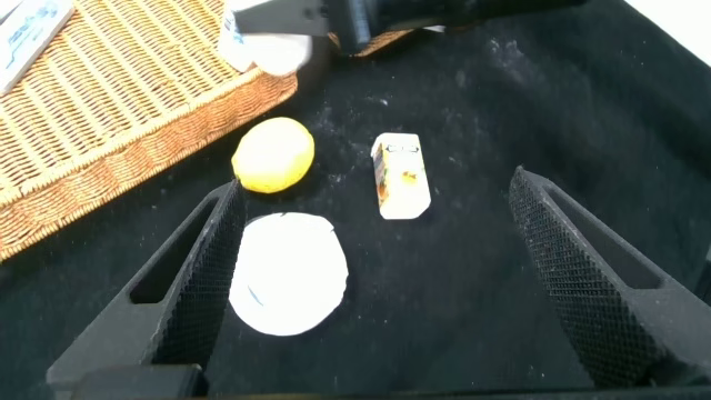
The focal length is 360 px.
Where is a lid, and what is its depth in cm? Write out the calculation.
Pixel: (287, 272)
Edge pixels: (278, 335), (303, 213)
Size in the image = sqrt((303 - 278)^2 + (335 - 213)^2) = 125 px
Real size ≈ 10.5 cm
Depth = focal length * real size / size in the image = 360 * 10.5 / 125 = 30.2 cm
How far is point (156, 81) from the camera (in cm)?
37.7
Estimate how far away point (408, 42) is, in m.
0.489
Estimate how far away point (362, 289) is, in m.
0.336
